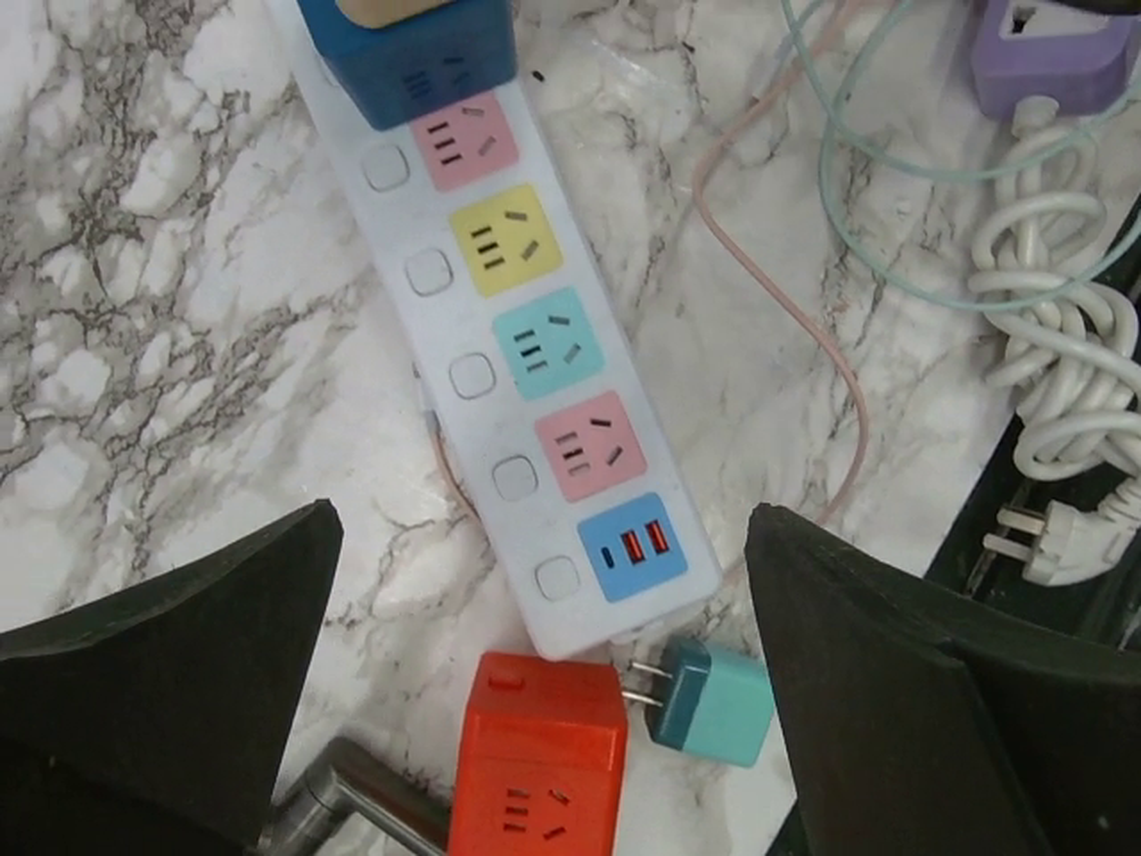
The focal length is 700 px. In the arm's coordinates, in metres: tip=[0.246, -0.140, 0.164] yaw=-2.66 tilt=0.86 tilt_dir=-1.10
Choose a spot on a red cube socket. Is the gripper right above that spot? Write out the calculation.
Red cube socket: pixel (544, 723)
Spot straight below the gripper: (555, 483)
Gap right in the picture ≈ -0.004 m
Gap up in the picture ≈ -0.083 m
Picture right, in the arm's axes = (cos(yaw), sin(yaw)) = (cos(-2.66), sin(-2.66)) = (-0.886, -0.463)
Picture up, in the arm's axes = (-sin(yaw), cos(yaw)) = (0.463, -0.886)
Move = gap right × picture right + gap up × picture up = -0.004 × (-0.886, -0.463) + (-0.083) × (0.463, -0.886) = (-0.035, 0.075) m
Target = tip + move = (0.246, -0.140) + (-0.035, 0.075) = (0.211, -0.065) m
Distance to move = √((-0.035)² + 0.075²) = 0.083 m
Lined up (within 0.02 m)? 0.083 ≥ 0.02, so no
